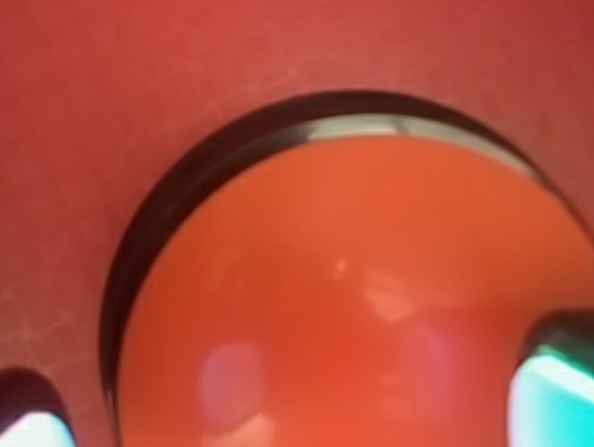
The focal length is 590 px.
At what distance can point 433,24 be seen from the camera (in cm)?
10.9

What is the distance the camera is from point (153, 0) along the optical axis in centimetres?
10.5

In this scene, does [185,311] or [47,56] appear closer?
[185,311]

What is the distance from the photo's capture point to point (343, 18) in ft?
0.35

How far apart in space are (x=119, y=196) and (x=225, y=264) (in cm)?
4.0

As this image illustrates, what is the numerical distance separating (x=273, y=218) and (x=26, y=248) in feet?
0.18

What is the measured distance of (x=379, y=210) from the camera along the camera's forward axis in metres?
0.08

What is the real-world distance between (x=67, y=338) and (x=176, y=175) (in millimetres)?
40

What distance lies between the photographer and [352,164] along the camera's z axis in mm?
76

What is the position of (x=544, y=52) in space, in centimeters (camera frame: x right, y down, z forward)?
(4.8, -3.3, 11.1)

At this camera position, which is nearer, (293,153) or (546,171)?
(293,153)

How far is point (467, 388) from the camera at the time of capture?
0.258 ft

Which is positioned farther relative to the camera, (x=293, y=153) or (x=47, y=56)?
(x=47, y=56)

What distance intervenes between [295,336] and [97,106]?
0.06 m

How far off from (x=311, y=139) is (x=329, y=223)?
1.1 centimetres

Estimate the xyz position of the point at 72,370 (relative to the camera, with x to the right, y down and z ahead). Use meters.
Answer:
(-0.042, 0.027, 0.110)

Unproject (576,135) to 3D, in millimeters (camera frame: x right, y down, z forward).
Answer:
(54, -17, 113)

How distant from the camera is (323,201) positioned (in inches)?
3.01

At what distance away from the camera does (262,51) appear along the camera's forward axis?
10.7 centimetres

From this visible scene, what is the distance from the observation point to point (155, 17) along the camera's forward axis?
0.11m

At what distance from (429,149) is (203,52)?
0.05m
